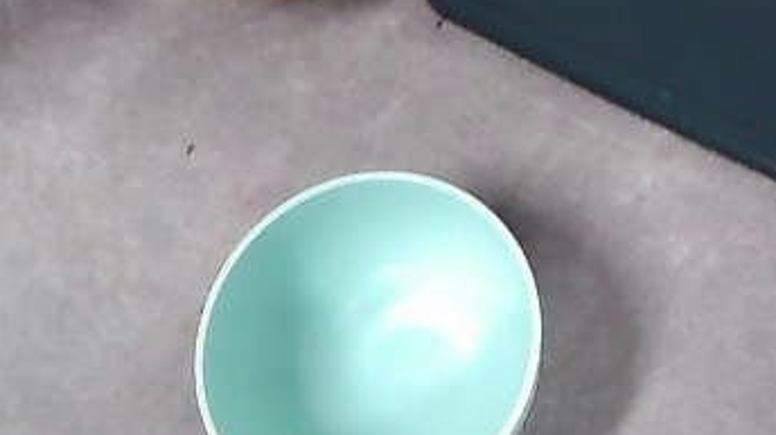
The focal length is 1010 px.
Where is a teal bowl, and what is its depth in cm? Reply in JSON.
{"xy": [366, 366], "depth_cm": 38.4}
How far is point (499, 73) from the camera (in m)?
0.41
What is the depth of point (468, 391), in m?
0.36
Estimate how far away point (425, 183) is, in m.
0.34
